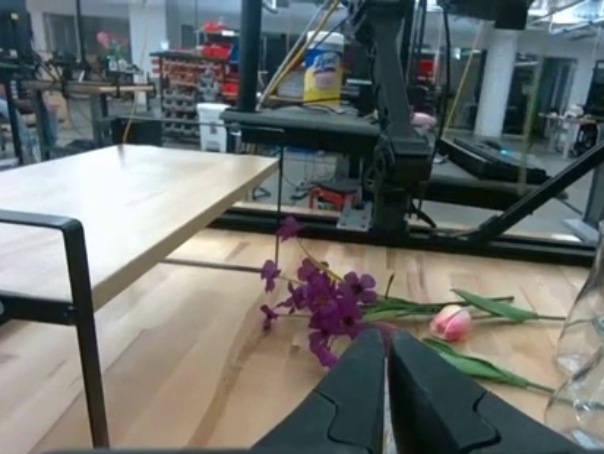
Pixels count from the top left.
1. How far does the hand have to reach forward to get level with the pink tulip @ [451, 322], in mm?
335mm
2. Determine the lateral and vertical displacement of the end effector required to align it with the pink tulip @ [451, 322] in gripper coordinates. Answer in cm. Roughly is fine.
right 10cm / down 16cm
